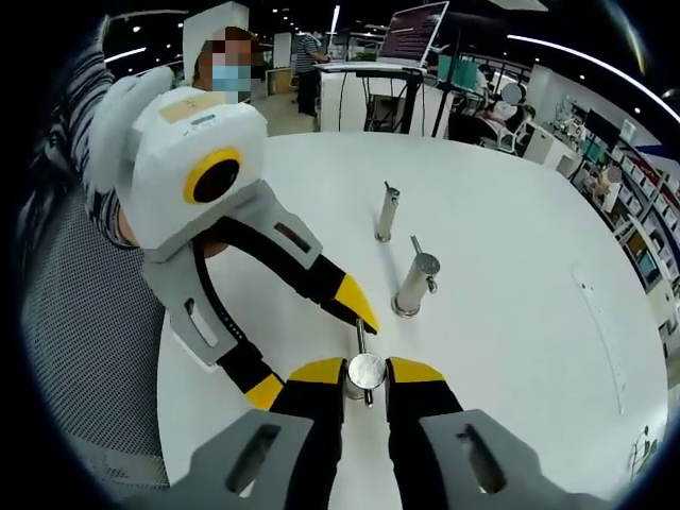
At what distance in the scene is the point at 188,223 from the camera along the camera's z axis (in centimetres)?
8.0

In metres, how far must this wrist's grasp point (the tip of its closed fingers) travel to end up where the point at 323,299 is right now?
0.045

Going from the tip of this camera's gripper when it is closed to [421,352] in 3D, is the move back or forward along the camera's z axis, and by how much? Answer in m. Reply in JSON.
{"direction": "forward", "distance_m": 0.048}

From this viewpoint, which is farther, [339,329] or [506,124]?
[506,124]

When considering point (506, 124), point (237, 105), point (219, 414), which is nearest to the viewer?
point (237, 105)

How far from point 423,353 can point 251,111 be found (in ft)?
0.650

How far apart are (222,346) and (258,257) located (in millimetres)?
59

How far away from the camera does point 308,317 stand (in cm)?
18.8

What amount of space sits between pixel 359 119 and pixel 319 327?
2.039m

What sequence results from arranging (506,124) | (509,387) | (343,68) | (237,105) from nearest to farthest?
(237,105), (509,387), (343,68), (506,124)

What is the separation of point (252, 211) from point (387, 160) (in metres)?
0.324

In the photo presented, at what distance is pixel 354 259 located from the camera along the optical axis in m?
0.231

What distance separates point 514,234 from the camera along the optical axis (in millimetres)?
286

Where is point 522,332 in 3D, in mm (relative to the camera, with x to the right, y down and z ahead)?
(181, 78, 186)

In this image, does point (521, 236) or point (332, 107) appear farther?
point (332, 107)

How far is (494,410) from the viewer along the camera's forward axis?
0.136m

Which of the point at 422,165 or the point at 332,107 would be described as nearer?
the point at 422,165

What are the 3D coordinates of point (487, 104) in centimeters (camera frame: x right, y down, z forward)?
(142.5, -167.9, 168.3)

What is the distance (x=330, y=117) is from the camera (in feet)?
5.705

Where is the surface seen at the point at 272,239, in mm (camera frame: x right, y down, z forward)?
(-48, -12, 125)

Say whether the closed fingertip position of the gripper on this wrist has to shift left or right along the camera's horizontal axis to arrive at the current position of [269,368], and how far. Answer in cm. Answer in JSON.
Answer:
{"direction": "left", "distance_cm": 4.8}

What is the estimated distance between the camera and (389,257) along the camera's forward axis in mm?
236

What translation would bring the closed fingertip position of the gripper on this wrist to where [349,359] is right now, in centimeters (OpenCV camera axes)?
(-0.9, 1.7, 4.2)

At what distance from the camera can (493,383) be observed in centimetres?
15.3

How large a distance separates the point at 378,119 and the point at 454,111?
33.26 inches

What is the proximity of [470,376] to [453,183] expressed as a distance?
0.317m

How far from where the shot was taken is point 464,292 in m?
0.214
